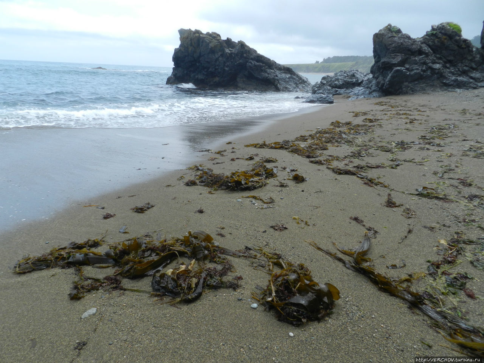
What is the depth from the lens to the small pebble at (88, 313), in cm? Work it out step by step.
Edges: (80, 317), (97, 309)
Actual size across the view ≈ 11.3 cm
Size in the image = √((97 - 80)² + (317 - 309)²) = 19 px
Focal length ≈ 270 px
Depth = focal length · actual size / size in the image = 270 · 11.3 / 19 = 160.6 cm
